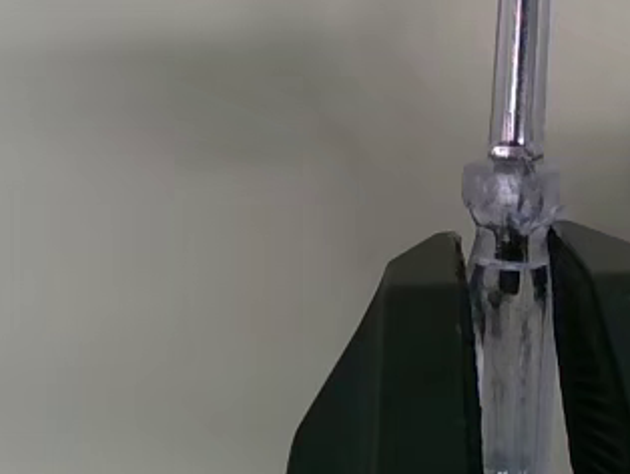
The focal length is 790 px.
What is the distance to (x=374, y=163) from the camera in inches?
4.55

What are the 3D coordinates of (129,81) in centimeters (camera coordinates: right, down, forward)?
(-2.6, -2.2, 11.7)

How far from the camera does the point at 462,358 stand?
70 mm

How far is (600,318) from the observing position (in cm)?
7.0

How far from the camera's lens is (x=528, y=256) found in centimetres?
9.5

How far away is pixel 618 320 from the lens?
0.07 m

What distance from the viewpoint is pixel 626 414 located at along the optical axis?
62mm

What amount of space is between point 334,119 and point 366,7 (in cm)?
1.8

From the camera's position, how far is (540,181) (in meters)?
0.10

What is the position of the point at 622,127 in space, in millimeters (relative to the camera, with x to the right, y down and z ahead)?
(47, -17, 115)

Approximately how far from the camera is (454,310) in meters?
0.07

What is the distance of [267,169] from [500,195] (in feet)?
0.12

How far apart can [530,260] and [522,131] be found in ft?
0.06

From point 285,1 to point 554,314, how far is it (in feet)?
0.20

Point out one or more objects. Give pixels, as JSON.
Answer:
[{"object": "clear-handled screwdriver", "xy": [522, 15]}]
